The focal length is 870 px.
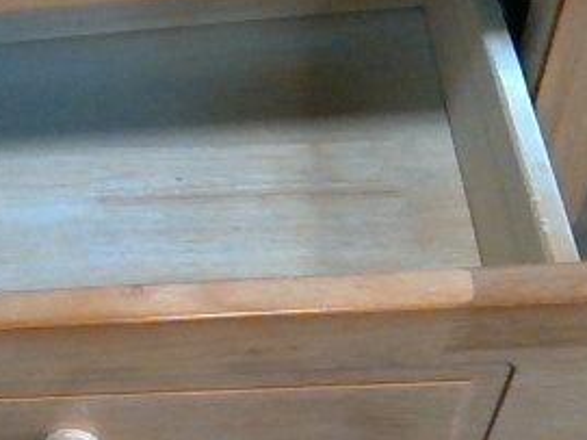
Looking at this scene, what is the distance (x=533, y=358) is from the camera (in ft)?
0.873

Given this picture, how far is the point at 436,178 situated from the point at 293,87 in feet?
0.303

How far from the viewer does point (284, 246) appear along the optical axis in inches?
15.70

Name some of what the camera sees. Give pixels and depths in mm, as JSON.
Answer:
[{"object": "drawer", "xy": [118, 363], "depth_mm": 255}]

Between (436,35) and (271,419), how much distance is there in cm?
25.3

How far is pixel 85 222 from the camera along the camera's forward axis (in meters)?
0.409

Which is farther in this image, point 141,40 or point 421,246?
point 141,40

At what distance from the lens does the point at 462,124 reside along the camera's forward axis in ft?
1.373

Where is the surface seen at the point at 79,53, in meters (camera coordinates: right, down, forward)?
(-0.120, -0.093, 0.487)

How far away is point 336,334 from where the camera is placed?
0.821 ft

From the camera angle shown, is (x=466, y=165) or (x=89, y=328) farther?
(x=466, y=165)

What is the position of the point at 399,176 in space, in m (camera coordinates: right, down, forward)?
(0.048, -0.019, 0.425)

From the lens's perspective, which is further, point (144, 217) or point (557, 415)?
point (144, 217)

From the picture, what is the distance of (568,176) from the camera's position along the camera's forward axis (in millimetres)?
423

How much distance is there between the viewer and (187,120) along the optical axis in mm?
452

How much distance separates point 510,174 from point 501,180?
1.0 cm

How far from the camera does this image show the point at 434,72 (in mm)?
467

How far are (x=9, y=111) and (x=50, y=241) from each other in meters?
0.096
